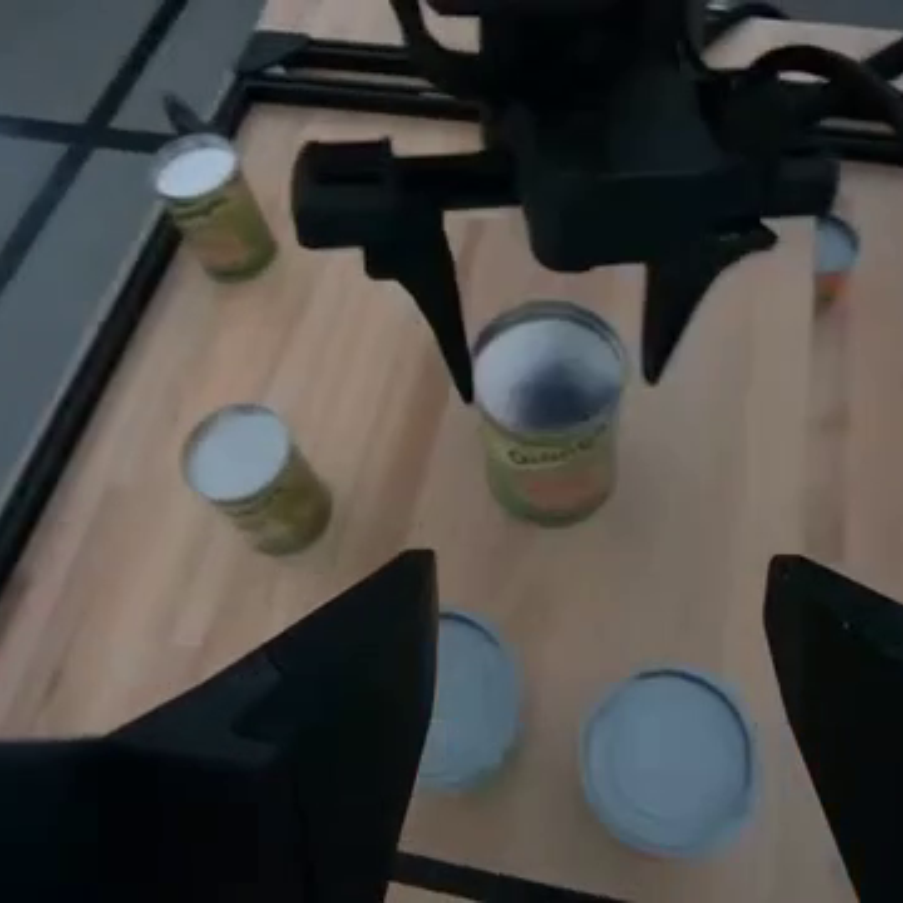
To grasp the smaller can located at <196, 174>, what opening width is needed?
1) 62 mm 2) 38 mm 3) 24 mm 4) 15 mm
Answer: 1) 62 mm
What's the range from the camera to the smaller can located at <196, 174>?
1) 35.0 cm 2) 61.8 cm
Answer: 2) 61.8 cm
